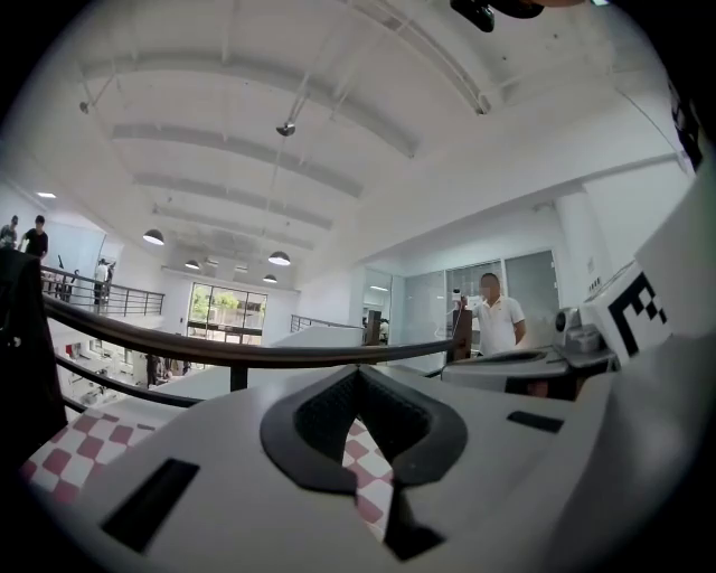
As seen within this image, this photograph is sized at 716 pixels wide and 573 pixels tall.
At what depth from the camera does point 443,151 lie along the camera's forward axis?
67.97 inches

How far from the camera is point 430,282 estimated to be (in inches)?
150.74

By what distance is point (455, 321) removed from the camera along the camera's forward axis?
4.500 feet

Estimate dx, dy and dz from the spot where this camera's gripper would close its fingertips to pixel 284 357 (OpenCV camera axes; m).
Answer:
(-0.260, 0.202, 0.428)

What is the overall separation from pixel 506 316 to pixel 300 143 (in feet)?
11.732

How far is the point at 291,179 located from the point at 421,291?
12.404ft

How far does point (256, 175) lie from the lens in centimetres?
268.6

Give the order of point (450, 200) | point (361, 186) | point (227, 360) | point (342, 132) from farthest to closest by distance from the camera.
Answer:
point (361, 186), point (342, 132), point (450, 200), point (227, 360)

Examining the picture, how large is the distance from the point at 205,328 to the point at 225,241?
9.966 feet

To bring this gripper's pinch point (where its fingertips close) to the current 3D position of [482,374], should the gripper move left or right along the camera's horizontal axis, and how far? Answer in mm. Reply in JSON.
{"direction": "right", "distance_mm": 89}

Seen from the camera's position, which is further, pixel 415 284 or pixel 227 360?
pixel 415 284

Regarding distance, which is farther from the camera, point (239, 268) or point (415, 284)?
point (239, 268)

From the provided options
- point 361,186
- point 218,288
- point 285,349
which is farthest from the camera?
point 218,288

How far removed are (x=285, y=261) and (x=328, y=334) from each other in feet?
7.123

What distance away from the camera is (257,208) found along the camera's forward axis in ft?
11.324

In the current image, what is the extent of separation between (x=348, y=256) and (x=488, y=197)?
2542 mm

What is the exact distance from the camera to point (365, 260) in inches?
119.97

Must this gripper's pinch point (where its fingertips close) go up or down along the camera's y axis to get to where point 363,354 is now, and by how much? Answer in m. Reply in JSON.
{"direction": "down", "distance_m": 0.255}

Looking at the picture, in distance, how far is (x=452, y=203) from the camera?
1.591m

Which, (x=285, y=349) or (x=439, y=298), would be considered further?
(x=439, y=298)

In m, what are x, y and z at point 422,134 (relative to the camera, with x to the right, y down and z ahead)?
(0.904, -2.075, 1.795)

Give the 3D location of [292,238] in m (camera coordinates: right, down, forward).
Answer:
(-1.934, -1.378, 4.813)

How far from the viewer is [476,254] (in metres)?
2.806

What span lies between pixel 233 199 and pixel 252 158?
135.7 cm

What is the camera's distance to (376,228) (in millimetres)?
2714

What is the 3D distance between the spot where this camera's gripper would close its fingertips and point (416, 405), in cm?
5.7

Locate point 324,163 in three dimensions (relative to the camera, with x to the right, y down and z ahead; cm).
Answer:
(-56.3, -213.8, 259.4)
